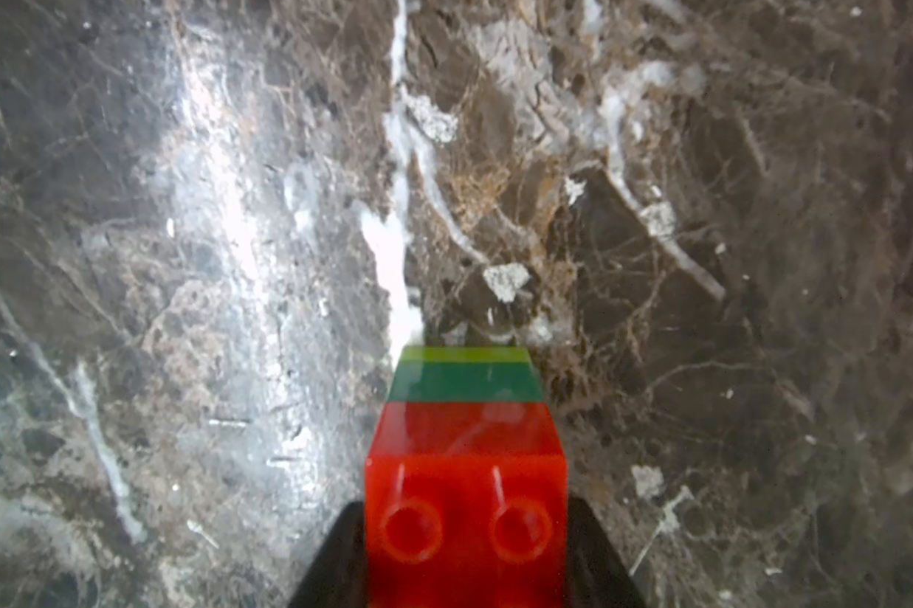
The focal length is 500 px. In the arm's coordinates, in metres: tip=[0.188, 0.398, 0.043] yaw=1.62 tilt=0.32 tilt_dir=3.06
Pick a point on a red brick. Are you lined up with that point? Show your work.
Red brick: pixel (465, 539)
Going straight down, the gripper lands at: (470, 527)
Gap right in the image ≈ -0.002 m
Gap up in the image ≈ 0.008 m (measured in the arm's xy plane; from this camera angle, the point appears below the landing spot)
Image right, in the arm's axes = (cos(yaw), sin(yaw)) = (cos(1.62), sin(1.62)) = (-0.049, 0.999)
Image up, in the arm's axes = (-sin(yaw), cos(yaw)) = (-0.999, -0.049)
Move = gap right * image right + gap up * image up = -0.002 * (-0.049, 0.999) + 0.008 * (-0.999, -0.049) = (-0.008, -0.002) m
Target = tip + move = (0.188, 0.398) + (-0.008, -0.002) = (0.180, 0.396) m
Length of the move = sqrt((-0.008)^2 + (-0.002)^2) = 0.008 m
Lined up (within 0.02 m)? 0.008 < 0.02, so yes
